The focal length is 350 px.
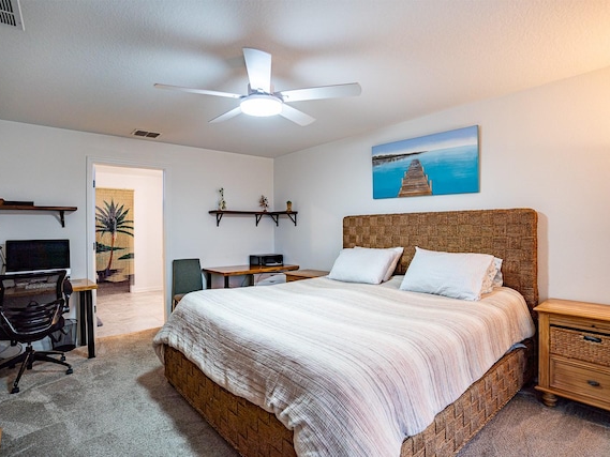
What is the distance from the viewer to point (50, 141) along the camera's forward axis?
3.69m

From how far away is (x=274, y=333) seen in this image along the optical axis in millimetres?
1759

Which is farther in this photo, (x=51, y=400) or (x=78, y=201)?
(x=78, y=201)

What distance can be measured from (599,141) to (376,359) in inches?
92.4

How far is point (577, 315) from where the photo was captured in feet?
7.15

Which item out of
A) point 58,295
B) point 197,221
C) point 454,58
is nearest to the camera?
point 454,58

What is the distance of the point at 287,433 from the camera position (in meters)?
1.44

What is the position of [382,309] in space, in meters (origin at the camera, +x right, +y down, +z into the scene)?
(0.50, 0.53, 2.24)

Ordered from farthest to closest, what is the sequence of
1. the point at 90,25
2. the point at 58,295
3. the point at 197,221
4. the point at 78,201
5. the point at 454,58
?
the point at 197,221 → the point at 78,201 → the point at 58,295 → the point at 454,58 → the point at 90,25

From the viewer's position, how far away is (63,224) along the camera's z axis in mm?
3761

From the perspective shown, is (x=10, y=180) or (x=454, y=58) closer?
(x=454, y=58)

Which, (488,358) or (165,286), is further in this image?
(165,286)

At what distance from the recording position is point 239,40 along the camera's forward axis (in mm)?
1970

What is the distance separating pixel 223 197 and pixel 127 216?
341cm

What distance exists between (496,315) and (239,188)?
3809 millimetres

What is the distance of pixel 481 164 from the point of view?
301 cm

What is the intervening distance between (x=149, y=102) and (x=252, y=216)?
252 cm

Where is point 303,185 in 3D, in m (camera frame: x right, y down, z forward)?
(-0.01, -0.60, 4.86)

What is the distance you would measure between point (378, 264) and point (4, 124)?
3.92 meters

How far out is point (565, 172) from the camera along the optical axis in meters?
2.57

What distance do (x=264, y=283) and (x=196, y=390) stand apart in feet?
7.89

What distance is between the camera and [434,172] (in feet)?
10.8

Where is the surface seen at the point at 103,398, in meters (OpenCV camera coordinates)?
(-1.48, 1.25, 2.56)
